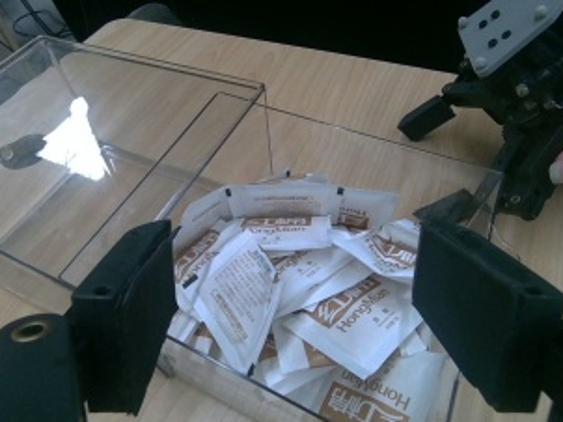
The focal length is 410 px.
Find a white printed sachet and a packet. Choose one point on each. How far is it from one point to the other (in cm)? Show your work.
White printed sachet: pixel (357, 325), depth ≈ 19.3 cm
Packet: pixel (379, 406), depth ≈ 18.0 cm
Difference across the image ≈ 3.3 cm
Depth difference = 19.3 - 18.0 = 1.3 cm
Straight-line distance = sqrt(difference across the image^2 + depth difference^2) = sqrt(3.3^2 + 1.3^2) = 3.5 cm
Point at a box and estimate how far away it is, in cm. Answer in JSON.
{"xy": [53, 111], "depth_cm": 32.8}
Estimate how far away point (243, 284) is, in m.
0.21
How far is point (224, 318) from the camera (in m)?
0.20
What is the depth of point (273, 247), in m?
0.22
